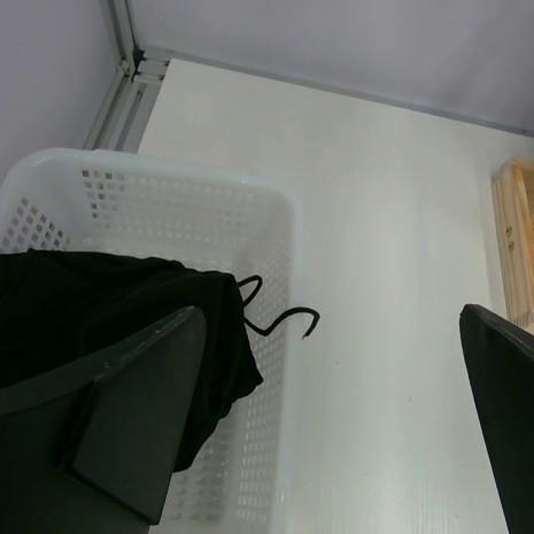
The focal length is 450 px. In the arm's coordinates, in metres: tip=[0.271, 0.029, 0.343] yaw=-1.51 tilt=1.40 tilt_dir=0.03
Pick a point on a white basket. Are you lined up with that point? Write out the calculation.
White basket: pixel (121, 203)
Spot straight below the gripper: (273, 430)
Offset right in the picture ~ -0.165 m
Offset up in the picture ~ 0.213 m
Picture right, in the arm's axes = (cos(yaw), sin(yaw)) = (cos(-1.51), sin(-1.51)) = (0.061, -0.998)
Picture up, in the arm's axes = (-sin(yaw), cos(yaw)) = (0.998, 0.061)
Move = offset right * picture right + offset up * picture up = -0.165 * (0.061, -0.998) + 0.213 * (0.998, 0.061) = (0.203, 0.178) m
Target = tip + move = (0.271, 0.029) + (0.203, 0.178) = (0.474, 0.207) m
Distance to move = sqrt(0.203**2 + 0.178**2) = 0.270 m
Lined up (within 0.02 m)? 0.270 >= 0.02, so no
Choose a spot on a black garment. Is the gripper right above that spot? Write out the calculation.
Black garment: pixel (47, 309)
Spot straight below the gripper: (273, 430)
Offset right in the picture ~ -0.183 m
Offset up in the picture ~ 0.081 m
Picture right, in the arm's axes = (cos(yaw), sin(yaw)) = (cos(-1.51), sin(-1.51)) = (0.061, -0.998)
Picture up, in the arm's axes = (-sin(yaw), cos(yaw)) = (0.998, 0.061)
Move = offset right * picture right + offset up * picture up = -0.183 * (0.061, -0.998) + 0.081 * (0.998, 0.061) = (0.070, 0.188) m
Target = tip + move = (0.271, 0.029) + (0.070, 0.188) = (0.341, 0.217) m
Distance to move = sqrt(0.070**2 + 0.188**2) = 0.201 m
Lined up (within 0.02 m)? 0.201 >= 0.02, so no
